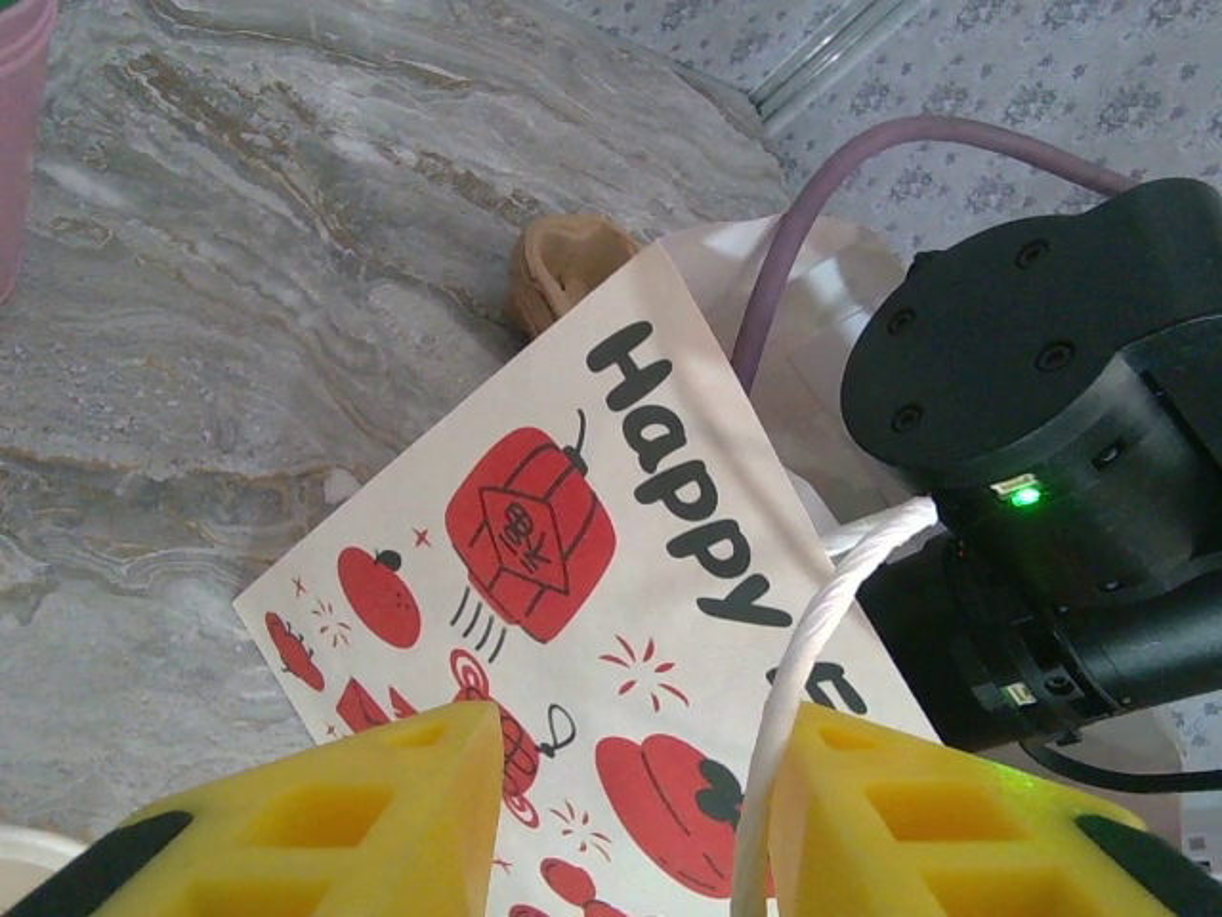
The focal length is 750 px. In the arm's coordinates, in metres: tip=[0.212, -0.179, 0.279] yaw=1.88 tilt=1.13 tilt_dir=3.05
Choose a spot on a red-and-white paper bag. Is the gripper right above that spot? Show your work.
Red-and-white paper bag: at (575, 575)
Where the gripper would land: (168, 846)
Offset right in the picture ≈ 0.039 m
Offset up in the picture ≈ 0.054 m
Picture right, in the arm's axes = (cos(yaw), sin(yaw)) = (cos(1.88), sin(1.88)) = (-0.304, 0.953)
Picture up, in the arm's axes = (-sin(yaw), cos(yaw)) = (-0.953, -0.304)
Move = offset right × picture right + offset up × picture up = 0.039 × (-0.304, 0.953) + 0.054 × (-0.953, -0.304) = (-0.063, 0.021) m
New position = tip + move = (0.212, -0.179) + (-0.063, 0.021) = (0.149, -0.158) m
Distance to move = √((-0.063)² + 0.021²) = 0.066 m
Lined up (within 0.02 m)? 0.066 ≥ 0.02, so no
